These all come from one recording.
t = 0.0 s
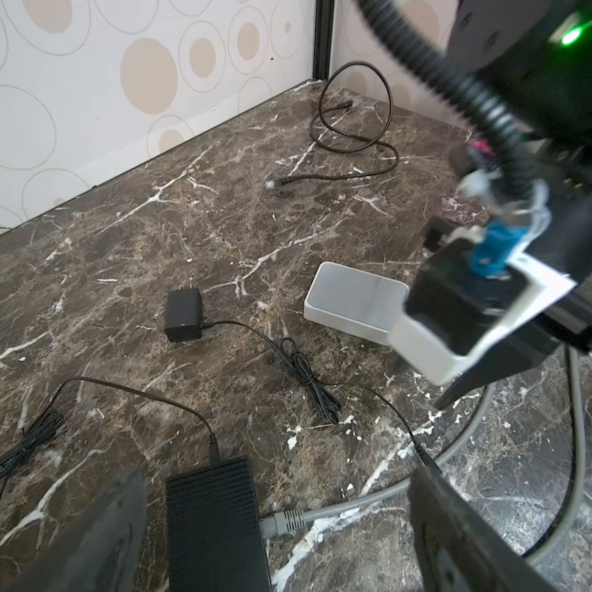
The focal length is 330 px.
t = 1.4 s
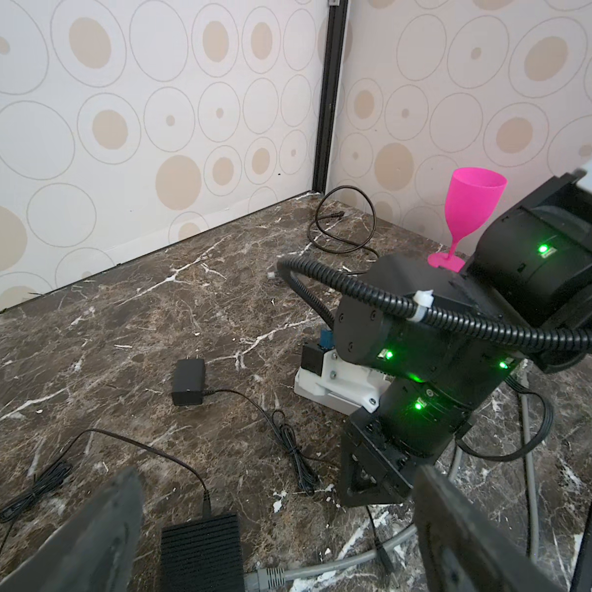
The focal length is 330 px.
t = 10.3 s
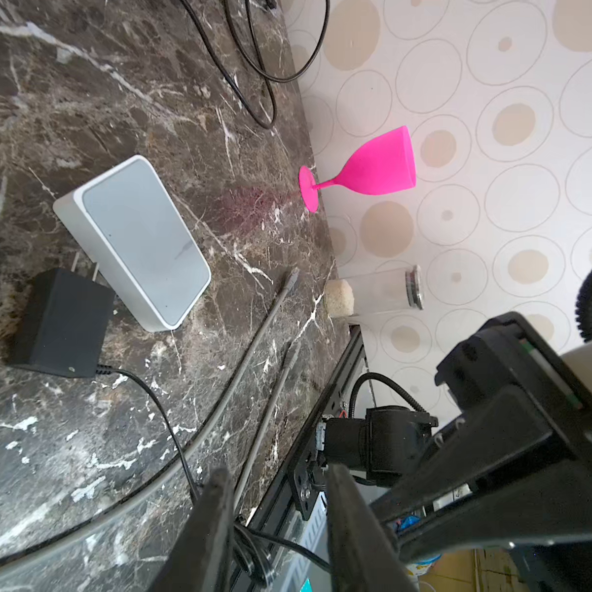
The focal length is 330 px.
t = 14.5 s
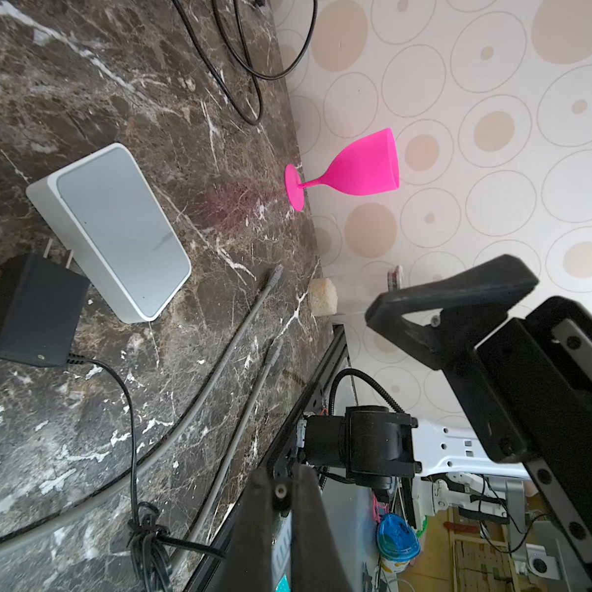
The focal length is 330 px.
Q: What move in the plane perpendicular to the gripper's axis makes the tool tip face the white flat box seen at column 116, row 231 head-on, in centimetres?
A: 10.3 cm to the left, 2.6 cm up
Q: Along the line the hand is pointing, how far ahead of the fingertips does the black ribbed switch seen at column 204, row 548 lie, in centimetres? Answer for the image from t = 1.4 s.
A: 9.8 cm
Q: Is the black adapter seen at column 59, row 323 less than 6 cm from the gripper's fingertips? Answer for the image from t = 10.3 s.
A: no
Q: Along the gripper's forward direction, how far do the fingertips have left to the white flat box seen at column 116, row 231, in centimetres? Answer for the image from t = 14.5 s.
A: 15.3 cm
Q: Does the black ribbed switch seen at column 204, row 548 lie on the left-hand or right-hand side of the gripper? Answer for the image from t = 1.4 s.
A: left
